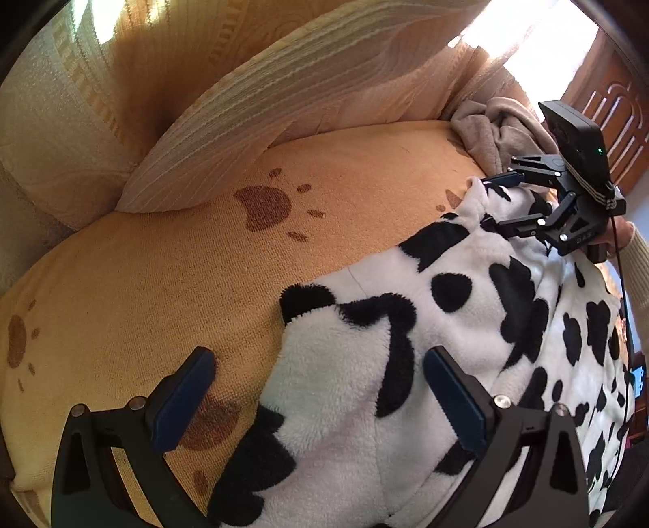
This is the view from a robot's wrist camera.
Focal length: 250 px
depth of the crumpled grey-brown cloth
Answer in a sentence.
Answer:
The crumpled grey-brown cloth lies at roughly 23.5 cm from the camera.
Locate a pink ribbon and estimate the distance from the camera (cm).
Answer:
I can't tell, because I don't see any pink ribbon.
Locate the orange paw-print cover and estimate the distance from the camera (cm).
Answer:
(x=170, y=260), 12.8 cm
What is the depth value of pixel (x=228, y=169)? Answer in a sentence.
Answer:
Along the camera's viewing axis, pixel (x=228, y=169) is 12.2 cm out.
